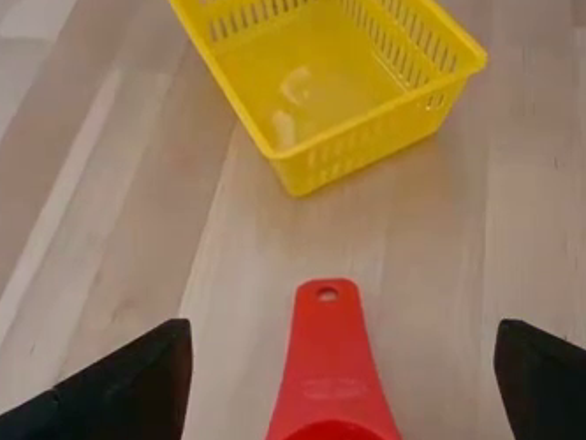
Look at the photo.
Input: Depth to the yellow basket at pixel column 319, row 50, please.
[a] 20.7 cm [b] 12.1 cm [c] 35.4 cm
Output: c
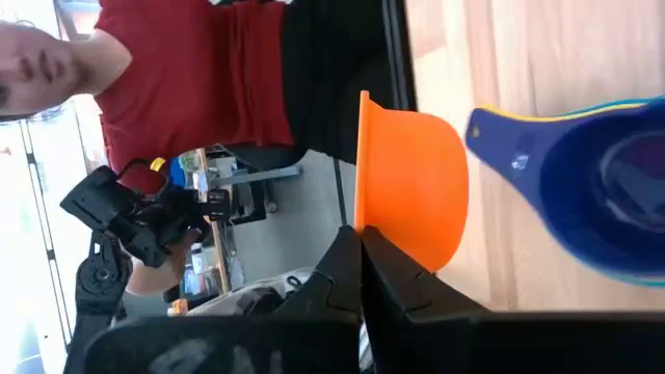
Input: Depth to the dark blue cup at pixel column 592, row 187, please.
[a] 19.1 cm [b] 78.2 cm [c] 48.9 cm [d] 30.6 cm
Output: a
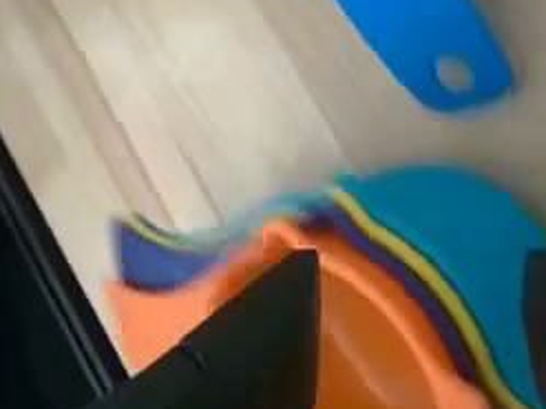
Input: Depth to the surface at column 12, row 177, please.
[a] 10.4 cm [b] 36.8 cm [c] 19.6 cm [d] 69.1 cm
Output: b
